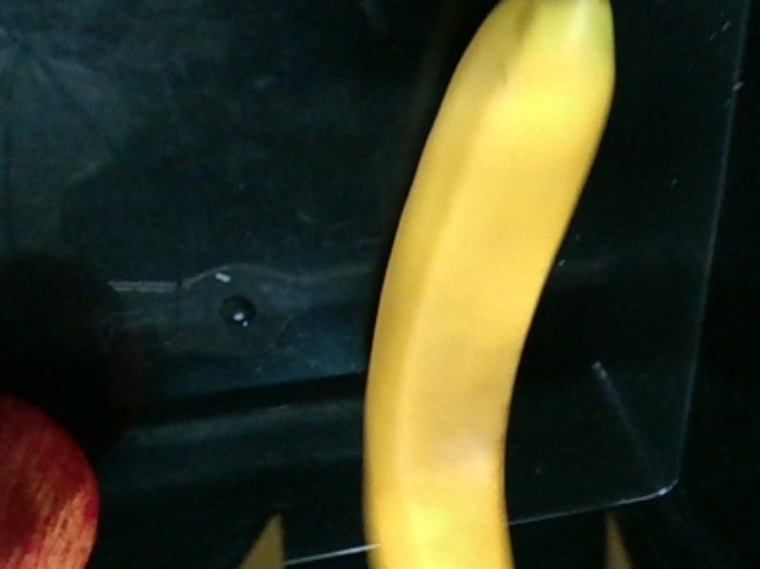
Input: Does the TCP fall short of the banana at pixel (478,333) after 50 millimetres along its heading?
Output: no
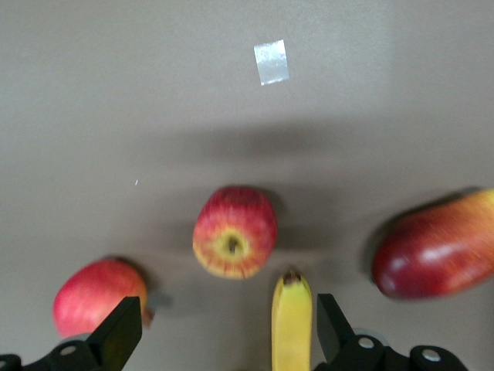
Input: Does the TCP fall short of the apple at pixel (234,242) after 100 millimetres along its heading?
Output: no
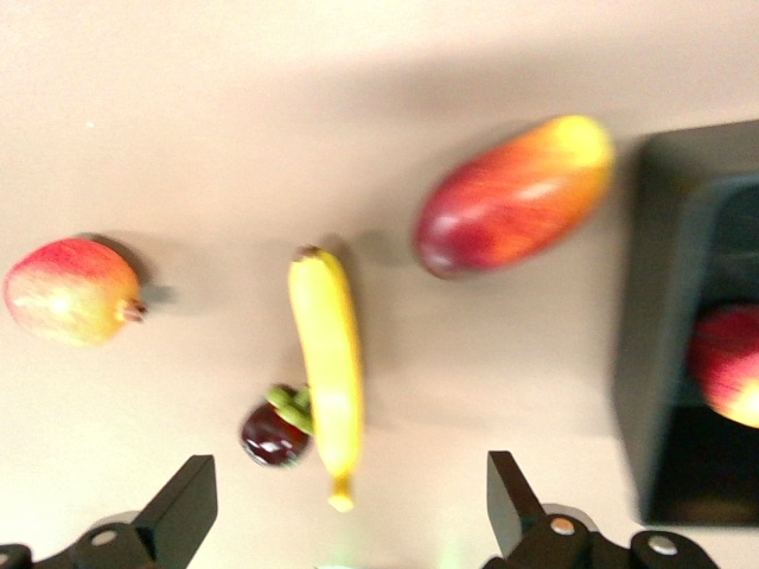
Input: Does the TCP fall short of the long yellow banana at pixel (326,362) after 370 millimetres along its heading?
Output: no
